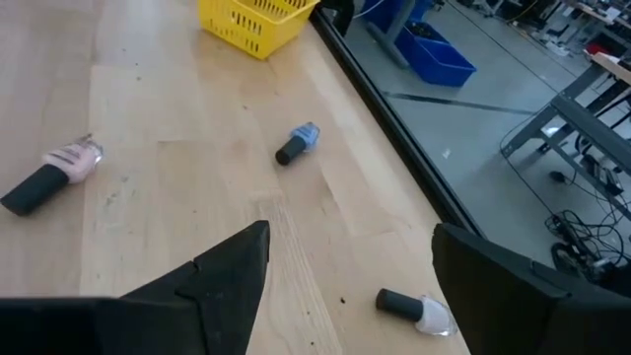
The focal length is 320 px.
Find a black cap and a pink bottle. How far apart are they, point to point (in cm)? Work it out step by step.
Black cap: at (46, 180), depth ≈ 19.0 cm
Pink bottle: at (71, 161), depth ≈ 20.1 cm
Gap across the image ≈ 1.4 cm
Depth gap = 20.1 - 19.0 = 1.1 cm
Total distance = √(gap across the image² + depth gap²) = √(1.4² + 1.1²) = 1.8 cm
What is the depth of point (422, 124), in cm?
226.7
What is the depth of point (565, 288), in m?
0.061
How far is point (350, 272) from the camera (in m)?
0.242
